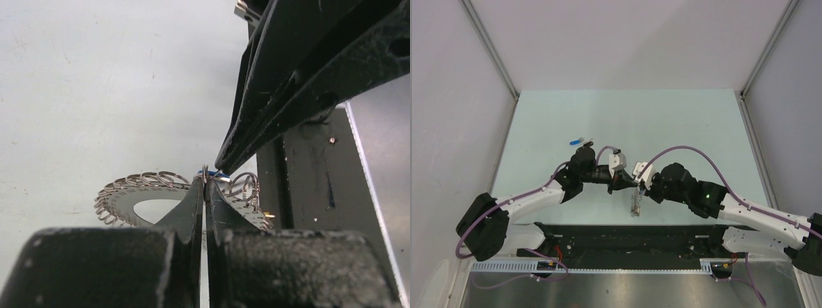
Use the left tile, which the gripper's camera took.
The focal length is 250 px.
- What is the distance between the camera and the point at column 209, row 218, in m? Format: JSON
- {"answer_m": 0.092}
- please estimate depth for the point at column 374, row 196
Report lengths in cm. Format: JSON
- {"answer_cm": 34.8}
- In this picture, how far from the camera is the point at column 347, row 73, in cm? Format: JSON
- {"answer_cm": 8.9}
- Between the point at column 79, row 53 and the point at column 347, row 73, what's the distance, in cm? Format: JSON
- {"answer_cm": 43.3}
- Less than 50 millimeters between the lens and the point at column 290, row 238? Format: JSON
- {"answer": true}
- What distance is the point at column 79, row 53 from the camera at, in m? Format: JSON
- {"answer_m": 0.407}
